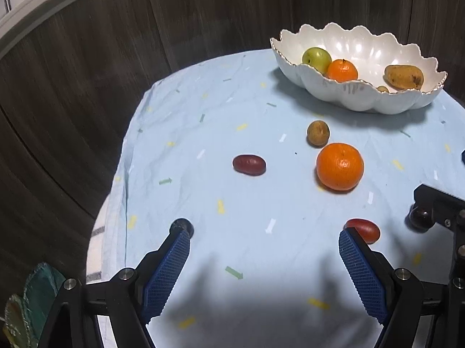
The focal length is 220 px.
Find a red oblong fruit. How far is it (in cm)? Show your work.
Location: (249, 164)
Endpoints: (232, 164), (266, 166)
Apparent span = sqrt((266 - 232)^2 + (166 - 164)^2) = 34 px
True span ≈ 3.5 cm
Depth = focal length * true span / apparent span = 220 * 3.5 / 34 = 22.6 cm
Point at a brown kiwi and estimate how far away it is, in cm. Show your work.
Location: (318, 133)
Endpoints: (317, 147), (319, 120)
Apparent span = sqrt((319 - 317)^2 + (147 - 120)^2) = 27 px
True span ≈ 3.0 cm
Depth = focal length * true span / apparent span = 220 * 3.0 / 27 = 24.4 cm
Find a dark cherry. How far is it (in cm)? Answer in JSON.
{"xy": [420, 218], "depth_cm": 15.0}
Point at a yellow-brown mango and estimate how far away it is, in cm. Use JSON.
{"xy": [403, 76], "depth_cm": 26.9}
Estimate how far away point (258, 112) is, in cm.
29.0
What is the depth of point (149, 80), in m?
0.431
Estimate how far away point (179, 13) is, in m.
0.381
